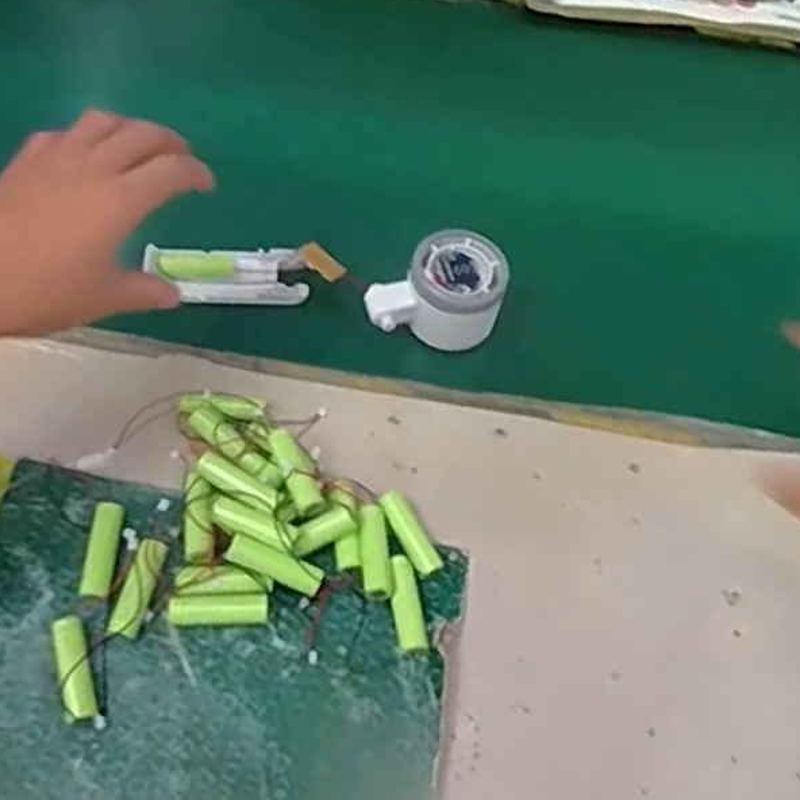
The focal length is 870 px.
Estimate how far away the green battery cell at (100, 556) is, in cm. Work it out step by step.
Endpoints: (112, 502), (93, 598)
True size ≈ 5.1 cm
Size in the image = √((112 - 93)² + (598 - 502)²) = 98 px
Depth = focal length × true size / size in the image = 870 × 5.1 / 98 = 45.3 cm
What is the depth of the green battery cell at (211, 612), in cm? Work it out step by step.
Endpoints: (166, 612), (268, 609)
True size ≈ 5.2 cm
Size in the image = √((268 - 166)² + (612 - 609)²) = 102 px
Depth = focal length × true size / size in the image = 870 × 5.2 / 102 = 44.4 cm
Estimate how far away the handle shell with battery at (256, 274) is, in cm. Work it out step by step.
Endpoints: (144, 271), (345, 269)
True size ≈ 13.2 cm
Size in the image = √((345 - 144)² + (271 - 269)²) = 201 px
Depth = focal length × true size / size in the image = 870 × 13.2 / 201 = 57.1 cm
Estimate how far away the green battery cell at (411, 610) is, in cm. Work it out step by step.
Endpoints: (396, 555), (415, 653)
True size ≈ 5.1 cm
Size in the image = √((415 - 396)² + (653 - 555)²) = 100 px
Depth = focal length × true size / size in the image = 870 × 5.1 / 100 = 44.4 cm
